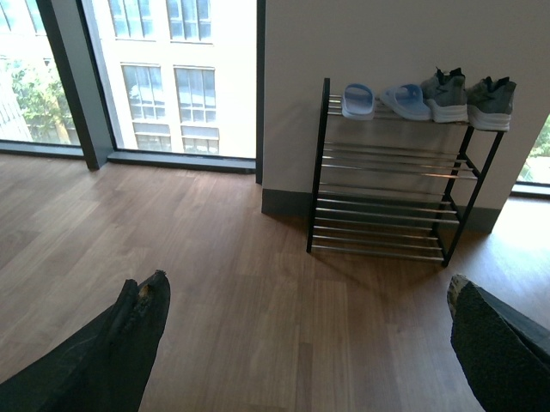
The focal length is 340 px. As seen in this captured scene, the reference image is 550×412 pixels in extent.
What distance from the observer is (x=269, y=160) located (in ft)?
4.101

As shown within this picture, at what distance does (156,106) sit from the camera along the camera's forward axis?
1.654 metres

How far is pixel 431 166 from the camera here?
1174 mm

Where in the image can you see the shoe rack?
[391, 176]

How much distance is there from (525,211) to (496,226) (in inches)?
7.72

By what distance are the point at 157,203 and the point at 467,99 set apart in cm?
107.8

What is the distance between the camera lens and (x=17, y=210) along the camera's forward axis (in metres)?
1.265

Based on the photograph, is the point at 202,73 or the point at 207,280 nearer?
the point at 207,280

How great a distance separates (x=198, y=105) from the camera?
5.341ft

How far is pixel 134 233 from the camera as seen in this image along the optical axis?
3.812 ft

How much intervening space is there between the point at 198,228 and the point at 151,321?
3.720ft

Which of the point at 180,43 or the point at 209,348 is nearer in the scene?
the point at 209,348

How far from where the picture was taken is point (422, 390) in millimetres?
740

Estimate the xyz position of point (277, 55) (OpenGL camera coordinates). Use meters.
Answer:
(0.009, 0.477, -1.047)

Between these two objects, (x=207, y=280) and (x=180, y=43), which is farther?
(x=180, y=43)

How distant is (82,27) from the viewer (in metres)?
1.404

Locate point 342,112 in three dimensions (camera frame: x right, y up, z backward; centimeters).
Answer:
(18.4, 26.7, -92.4)

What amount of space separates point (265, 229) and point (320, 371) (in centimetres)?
53.7
